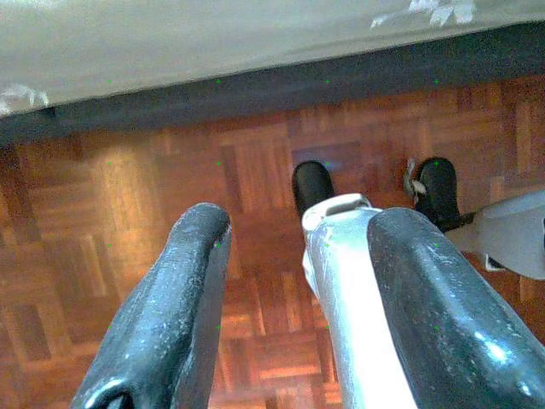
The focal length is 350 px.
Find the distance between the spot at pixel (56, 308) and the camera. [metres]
0.706 m
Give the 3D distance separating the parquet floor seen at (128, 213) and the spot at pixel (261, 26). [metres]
0.513 m
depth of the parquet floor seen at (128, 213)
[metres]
0.667 m
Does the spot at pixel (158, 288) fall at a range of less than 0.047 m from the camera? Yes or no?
no
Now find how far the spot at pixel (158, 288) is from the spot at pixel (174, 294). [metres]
0.003 m
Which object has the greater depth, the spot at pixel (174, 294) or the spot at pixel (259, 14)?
the spot at pixel (259, 14)
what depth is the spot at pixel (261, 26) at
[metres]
0.263 m
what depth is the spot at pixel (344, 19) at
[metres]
0.270 m
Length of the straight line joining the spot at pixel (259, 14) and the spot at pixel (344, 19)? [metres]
0.071 m
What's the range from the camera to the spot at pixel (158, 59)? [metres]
0.292 m
